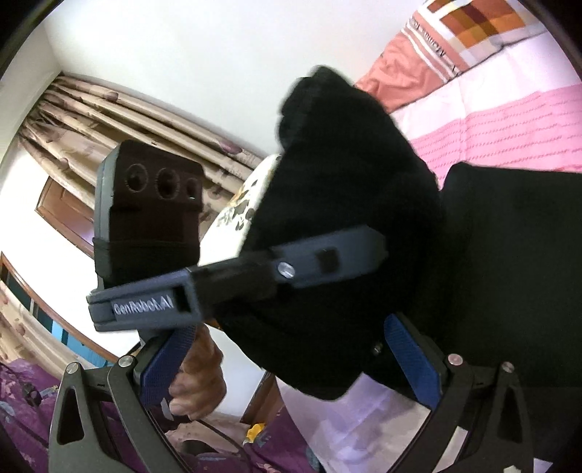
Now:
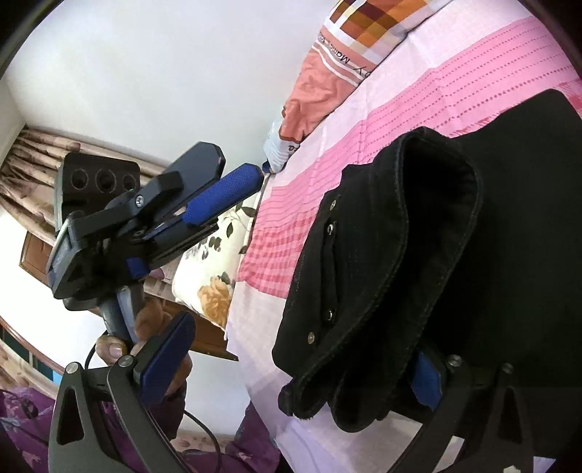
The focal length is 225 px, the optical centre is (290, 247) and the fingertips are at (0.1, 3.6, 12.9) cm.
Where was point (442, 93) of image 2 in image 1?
[555, 121]
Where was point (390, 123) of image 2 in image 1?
[498, 131]
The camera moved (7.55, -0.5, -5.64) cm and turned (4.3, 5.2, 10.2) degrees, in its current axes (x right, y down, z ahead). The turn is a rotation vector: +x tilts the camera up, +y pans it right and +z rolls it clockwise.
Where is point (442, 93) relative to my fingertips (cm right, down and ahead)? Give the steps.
Same point in image 1: (555, 121)
Lens distortion: too large to triangulate
Estimated depth ≈ 15.5 cm
Right of the camera ≈ 16.3 cm
Down from the camera ≈ -16.5 cm
From the fingertips = (right, down, depth) - fingertips = (16.3, -16.5, 15.5) - (0.1, 3.6, 12.9) = (16.2, -20.1, 2.6) cm
Between the fingers? no
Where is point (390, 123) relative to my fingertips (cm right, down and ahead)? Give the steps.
Same point in image 1: (498, 131)
Lens distortion: too large to triangulate
Estimated depth ≈ 23.7 cm
Right of the camera ≈ 13.0 cm
Down from the camera ≈ -16.1 cm
From the fingertips = (right, down, depth) - fingertips = (13.0, -16.1, 23.7) - (0.1, 3.6, 12.9) = (12.9, -19.7, 10.8) cm
Between the fingers? no
